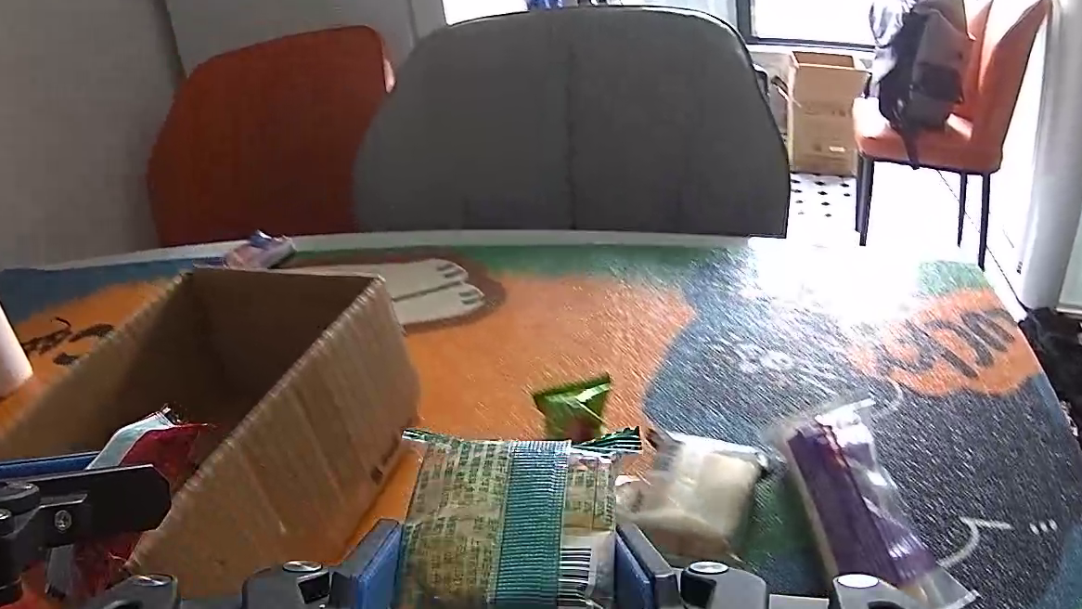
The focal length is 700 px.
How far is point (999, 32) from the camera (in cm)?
127.8
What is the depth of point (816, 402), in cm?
37.6
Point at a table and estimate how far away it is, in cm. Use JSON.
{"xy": [676, 332], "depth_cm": 44.7}
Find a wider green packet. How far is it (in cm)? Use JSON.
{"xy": [505, 539], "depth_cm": 12.9}
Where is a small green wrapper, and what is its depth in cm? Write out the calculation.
Position in the image: (573, 402)
Edges: (542, 419), (607, 405)
Apparent size = sqrt((607 - 542)^2 + (419 - 405)^2) = 66 px
Real size: about 3.7 cm
Distance = focal length * real size / apparent size = 700 * 3.7 / 66 = 39.2 cm
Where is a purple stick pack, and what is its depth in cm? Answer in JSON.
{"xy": [862, 508], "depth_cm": 26.8}
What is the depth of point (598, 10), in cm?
70.3
